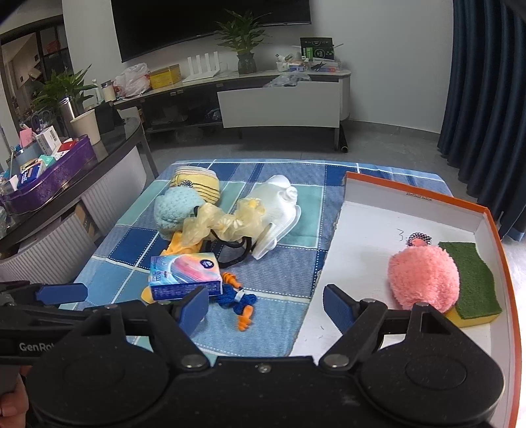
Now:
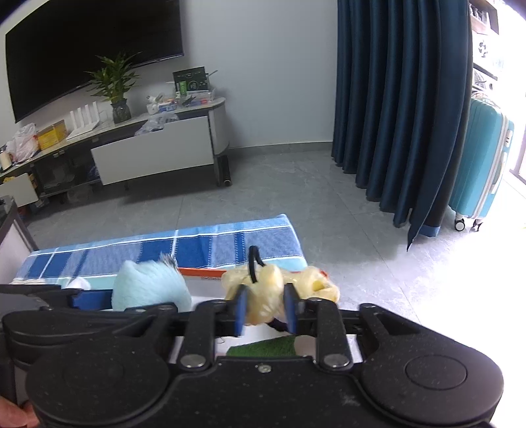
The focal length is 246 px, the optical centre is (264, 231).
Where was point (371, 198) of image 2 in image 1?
[470, 193]
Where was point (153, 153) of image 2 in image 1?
[282, 106]
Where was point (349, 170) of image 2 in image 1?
[453, 163]
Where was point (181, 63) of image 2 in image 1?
[307, 31]
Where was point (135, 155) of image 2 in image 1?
[263, 105]
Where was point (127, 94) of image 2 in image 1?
[254, 49]
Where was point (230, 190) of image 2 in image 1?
[347, 156]
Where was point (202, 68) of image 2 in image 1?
[330, 39]
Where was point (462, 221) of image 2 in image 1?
out of view
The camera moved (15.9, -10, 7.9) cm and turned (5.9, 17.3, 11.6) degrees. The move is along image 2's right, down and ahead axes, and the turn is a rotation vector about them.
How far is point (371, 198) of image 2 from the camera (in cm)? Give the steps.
In image 1: (470, 193)
Lens distortion: too large to triangulate
Estimated depth ≈ 111.7 cm
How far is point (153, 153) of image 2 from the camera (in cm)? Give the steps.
In image 1: (282, 106)
Lens distortion: too large to triangulate
Estimated depth ≈ 100.6 cm
